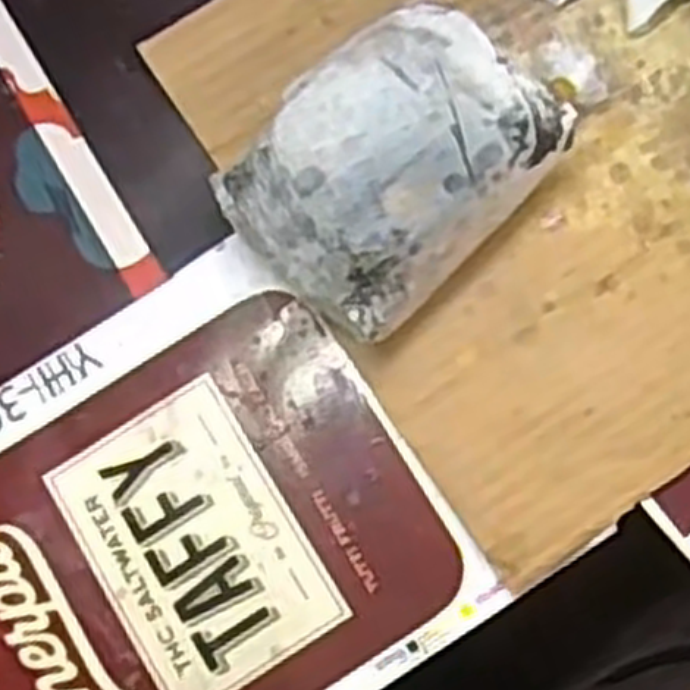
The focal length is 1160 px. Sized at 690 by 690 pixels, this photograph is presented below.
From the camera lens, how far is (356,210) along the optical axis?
382mm

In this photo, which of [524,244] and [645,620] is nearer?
[524,244]

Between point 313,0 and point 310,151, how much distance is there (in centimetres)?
10.7

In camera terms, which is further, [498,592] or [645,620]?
[645,620]

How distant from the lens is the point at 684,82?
44.6 centimetres

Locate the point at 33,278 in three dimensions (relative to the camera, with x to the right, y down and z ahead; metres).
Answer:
(-0.121, -0.026, 0.465)

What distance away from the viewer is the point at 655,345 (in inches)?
16.60

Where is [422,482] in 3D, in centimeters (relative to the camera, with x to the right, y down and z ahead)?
(2.9, 5.0, 42.7)

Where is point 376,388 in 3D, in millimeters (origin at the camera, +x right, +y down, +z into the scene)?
(12, 16, 435)

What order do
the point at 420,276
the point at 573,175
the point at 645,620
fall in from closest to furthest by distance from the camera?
the point at 420,276
the point at 573,175
the point at 645,620

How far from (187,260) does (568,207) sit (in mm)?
148

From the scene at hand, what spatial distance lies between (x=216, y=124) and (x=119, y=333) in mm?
90

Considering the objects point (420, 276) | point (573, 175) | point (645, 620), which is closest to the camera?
point (420, 276)

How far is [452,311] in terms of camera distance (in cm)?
43.1

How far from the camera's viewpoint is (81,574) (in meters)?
0.441

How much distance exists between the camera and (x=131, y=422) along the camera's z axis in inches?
17.69

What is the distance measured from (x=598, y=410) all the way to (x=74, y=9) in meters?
0.267

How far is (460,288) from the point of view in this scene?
43.4cm

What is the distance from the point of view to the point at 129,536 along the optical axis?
0.441 m

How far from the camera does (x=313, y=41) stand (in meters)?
0.459

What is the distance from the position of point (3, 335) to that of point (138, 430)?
0.067 metres

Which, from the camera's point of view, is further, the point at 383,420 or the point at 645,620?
the point at 645,620

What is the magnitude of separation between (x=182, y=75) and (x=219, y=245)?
0.071 meters
